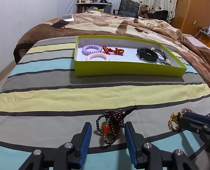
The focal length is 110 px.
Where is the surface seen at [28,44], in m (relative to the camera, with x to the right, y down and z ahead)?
(-0.498, -0.284, 0.543)

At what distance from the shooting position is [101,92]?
6.76 inches

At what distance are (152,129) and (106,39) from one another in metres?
0.268

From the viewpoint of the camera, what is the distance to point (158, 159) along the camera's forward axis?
5.3 cm

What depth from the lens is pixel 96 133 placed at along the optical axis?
12.2cm

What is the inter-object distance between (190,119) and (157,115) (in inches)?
2.16

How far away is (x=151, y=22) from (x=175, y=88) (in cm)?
132.8

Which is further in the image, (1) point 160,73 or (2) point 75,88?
(1) point 160,73

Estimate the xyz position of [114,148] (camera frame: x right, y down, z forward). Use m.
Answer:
(0.010, 0.074, 0.109)

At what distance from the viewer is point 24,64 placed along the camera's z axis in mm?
217

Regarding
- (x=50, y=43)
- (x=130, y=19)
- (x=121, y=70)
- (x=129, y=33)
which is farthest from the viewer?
(x=130, y=19)

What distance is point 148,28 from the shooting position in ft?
3.152

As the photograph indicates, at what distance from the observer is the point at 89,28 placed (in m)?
0.697

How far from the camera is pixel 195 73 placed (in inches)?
11.33

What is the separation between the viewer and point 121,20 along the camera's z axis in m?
0.962

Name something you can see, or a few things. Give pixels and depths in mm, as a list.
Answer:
- shallow lime-green cardboard box [126,69]: 200 mm
- striped bedsheet [91,93]: 169 mm
- red knotted charm [115,52]: 270 mm
- orange stone [105,128]: 112 mm
- black wristband [146,54]: 262 mm

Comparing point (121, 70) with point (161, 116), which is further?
point (121, 70)

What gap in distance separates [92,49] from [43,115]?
214 mm
